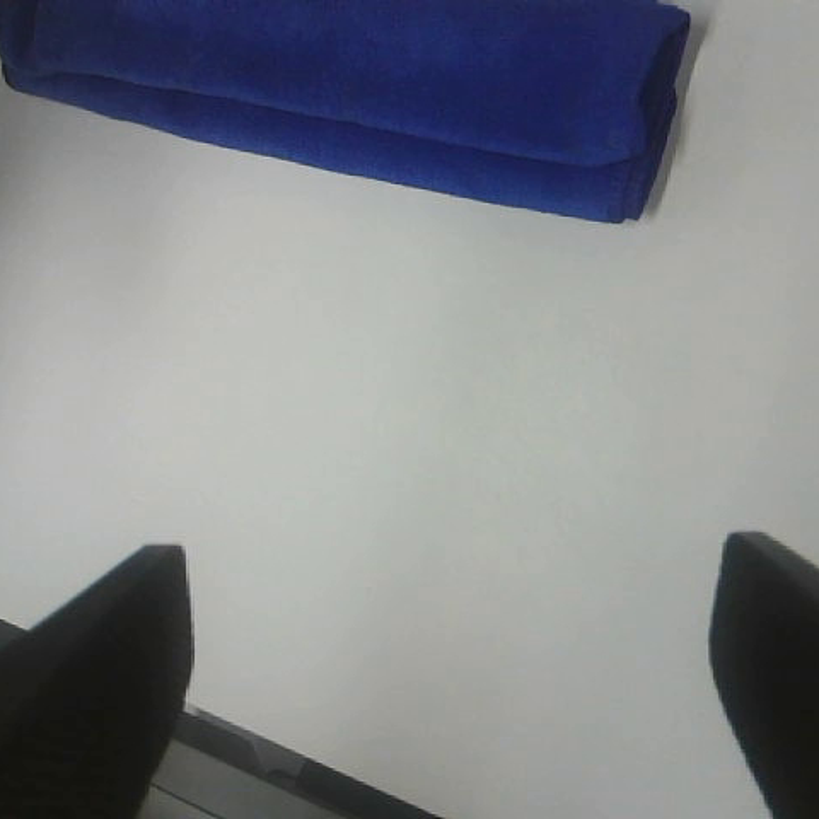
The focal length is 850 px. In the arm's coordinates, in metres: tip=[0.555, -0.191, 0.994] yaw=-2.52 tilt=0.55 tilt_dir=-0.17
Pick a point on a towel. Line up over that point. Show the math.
Towel: at (522, 103)
Where the gripper would land: (673, 467)
Offset right in the picture ≈ -0.053 m
Offset up in the picture ≈ 0.145 m
Picture right, in the arm's axes = (cos(yaw), sin(yaw)) = (cos(-2.52), sin(-2.52)) = (-0.813, -0.582)
Picture up, in the arm's axes = (-sin(yaw), cos(yaw)) = (0.582, -0.813)
Move = offset right * picture right + offset up * picture up = -0.053 * (-0.813, -0.582) + 0.145 * (0.582, -0.813) = (0.127, -0.087) m
Target = tip + move = (0.555, -0.191) + (0.127, -0.087) = (0.682, -0.278) m
Length of the move = sqrt(0.127^2 + (-0.087)^2) = 0.154 m
Already lined up (within 0.02 m)? 0.154 >= 0.02, so no
